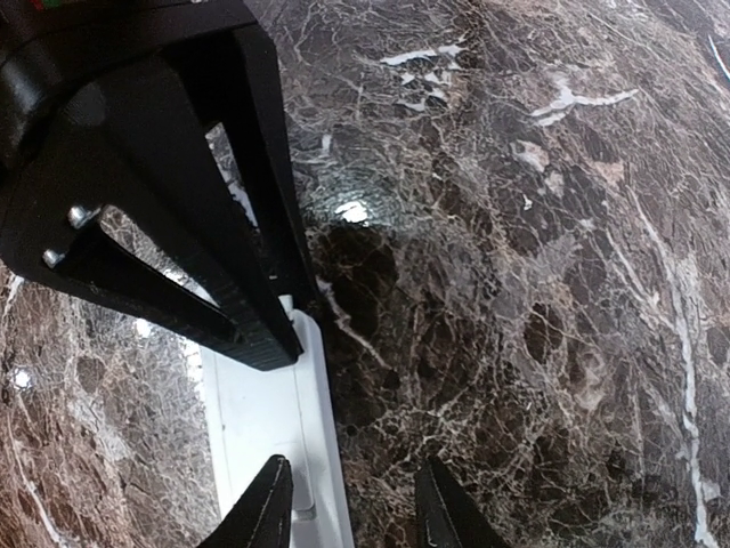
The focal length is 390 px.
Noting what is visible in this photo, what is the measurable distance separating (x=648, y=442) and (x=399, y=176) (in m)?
0.14

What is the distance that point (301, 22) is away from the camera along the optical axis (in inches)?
6.97

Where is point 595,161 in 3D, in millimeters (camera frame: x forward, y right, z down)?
(136, 100, -47)

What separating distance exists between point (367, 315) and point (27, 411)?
166 millimetres

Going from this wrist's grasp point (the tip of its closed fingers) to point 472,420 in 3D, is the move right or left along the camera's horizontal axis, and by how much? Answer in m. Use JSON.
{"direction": "right", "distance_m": 0.037}

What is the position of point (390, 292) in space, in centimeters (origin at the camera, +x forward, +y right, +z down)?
(13.0, 1.2, 0.6)

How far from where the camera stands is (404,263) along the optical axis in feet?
0.43

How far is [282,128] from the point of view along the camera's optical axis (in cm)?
9.3

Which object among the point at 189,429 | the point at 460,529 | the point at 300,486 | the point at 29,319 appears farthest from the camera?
the point at 29,319

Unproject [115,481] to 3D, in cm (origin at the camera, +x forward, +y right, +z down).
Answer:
(12.0, -9.4, 8.1)

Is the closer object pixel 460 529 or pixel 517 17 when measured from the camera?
pixel 460 529

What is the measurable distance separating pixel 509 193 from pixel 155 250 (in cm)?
14.1

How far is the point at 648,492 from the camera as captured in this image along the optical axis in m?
0.10

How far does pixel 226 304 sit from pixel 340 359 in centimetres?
5.5

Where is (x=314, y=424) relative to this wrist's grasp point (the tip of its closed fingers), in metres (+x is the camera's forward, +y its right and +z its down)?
(0.007, -0.011, -0.011)

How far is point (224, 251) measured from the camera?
0.07m

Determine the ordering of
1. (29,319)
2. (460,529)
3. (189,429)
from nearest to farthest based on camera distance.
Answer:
(460,529), (189,429), (29,319)

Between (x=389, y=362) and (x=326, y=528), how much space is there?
0.06 m

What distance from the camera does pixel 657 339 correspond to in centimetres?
11.3

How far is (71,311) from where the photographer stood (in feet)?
0.47

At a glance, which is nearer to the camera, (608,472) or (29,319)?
(608,472)

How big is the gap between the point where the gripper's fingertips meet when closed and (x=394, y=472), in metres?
0.03

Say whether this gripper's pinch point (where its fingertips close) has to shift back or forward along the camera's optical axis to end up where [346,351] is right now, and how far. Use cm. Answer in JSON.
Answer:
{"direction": "forward", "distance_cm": 3.2}

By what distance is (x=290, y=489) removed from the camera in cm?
9.2

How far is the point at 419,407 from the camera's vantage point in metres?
0.12

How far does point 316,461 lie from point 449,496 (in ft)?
0.13

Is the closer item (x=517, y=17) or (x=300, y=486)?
(x=300, y=486)
